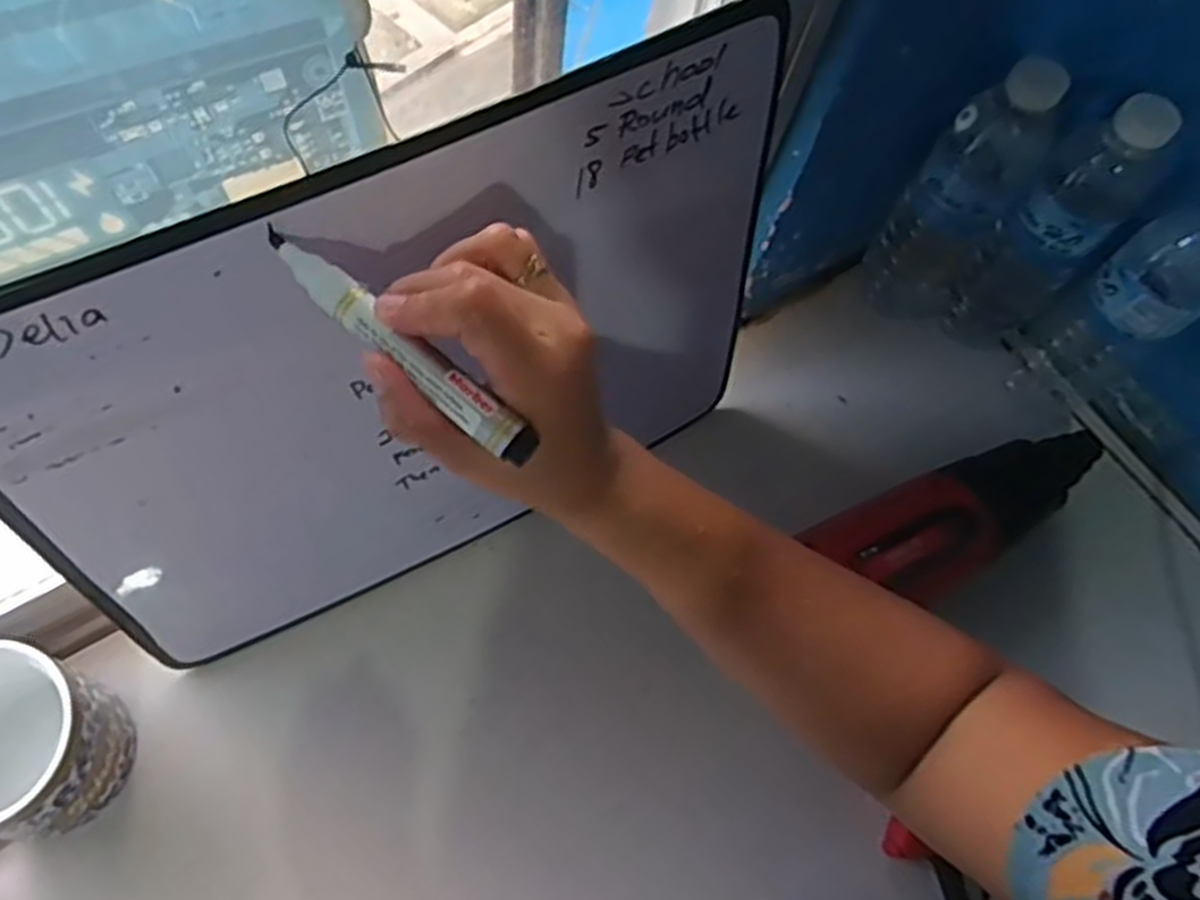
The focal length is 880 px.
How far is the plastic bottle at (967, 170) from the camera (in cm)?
59.2
